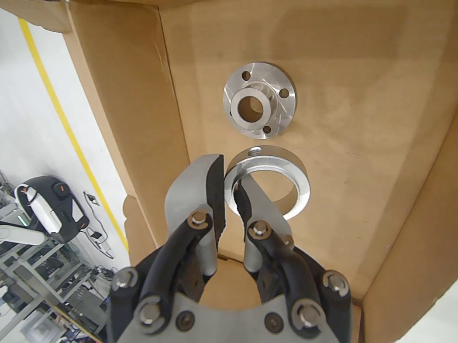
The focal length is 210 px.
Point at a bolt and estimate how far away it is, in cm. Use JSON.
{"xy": [149, 314], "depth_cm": 5.8}
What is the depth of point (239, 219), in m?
0.241
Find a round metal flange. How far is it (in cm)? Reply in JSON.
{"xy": [260, 95], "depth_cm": 13.5}
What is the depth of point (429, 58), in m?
0.104
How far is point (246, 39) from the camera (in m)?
0.139
